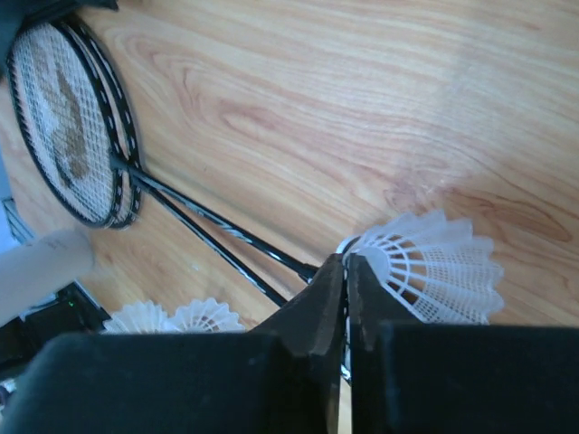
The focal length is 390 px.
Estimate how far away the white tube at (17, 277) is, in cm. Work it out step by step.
Actual size ~ 6.7 cm
Edge pixels: (3, 253), (33, 303)
Apparent size = sqrt((33 - 3)**2 + (303 - 253)**2) = 58 px
Distance from the camera = focal length * actual size / apparent size = 390 * 6.7 / 58 = 45.1 cm
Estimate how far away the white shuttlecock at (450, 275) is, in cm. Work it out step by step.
Actual size ~ 6.3 cm
Edge pixels: (388, 223), (494, 311)
Apparent size = sqrt((494 - 388)**2 + (311 - 223)**2) = 138 px
Distance from the camera = focal length * actual size / apparent size = 390 * 6.3 / 138 = 17.8 cm
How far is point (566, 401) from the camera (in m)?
0.030
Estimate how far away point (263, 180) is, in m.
0.244
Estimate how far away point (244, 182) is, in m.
0.255
